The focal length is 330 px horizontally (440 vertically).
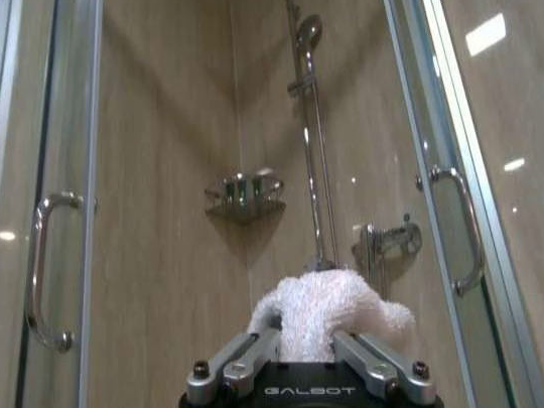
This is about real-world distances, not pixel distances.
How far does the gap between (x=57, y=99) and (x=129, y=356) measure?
485mm

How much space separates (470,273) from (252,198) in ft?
2.580

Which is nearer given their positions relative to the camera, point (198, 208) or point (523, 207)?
point (523, 207)

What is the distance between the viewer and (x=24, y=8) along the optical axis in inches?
33.11

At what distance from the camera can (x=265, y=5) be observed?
4.666 ft

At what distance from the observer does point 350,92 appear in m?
1.087

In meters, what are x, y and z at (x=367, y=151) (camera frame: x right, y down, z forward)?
(0.295, -0.121, 1.010)

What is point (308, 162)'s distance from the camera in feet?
3.641

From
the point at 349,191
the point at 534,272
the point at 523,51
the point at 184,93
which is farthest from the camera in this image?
the point at 184,93

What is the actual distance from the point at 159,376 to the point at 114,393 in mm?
107

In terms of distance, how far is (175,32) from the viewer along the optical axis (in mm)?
1275

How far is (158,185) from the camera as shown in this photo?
100.2 cm

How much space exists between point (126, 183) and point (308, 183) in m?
0.563

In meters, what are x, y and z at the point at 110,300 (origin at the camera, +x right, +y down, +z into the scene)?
(-0.394, 0.177, 0.799)

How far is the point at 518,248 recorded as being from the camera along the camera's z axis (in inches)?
27.78

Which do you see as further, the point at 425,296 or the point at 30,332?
the point at 425,296

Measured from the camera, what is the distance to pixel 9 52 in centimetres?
79.1

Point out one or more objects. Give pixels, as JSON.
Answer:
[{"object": "towel", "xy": [320, 310]}]
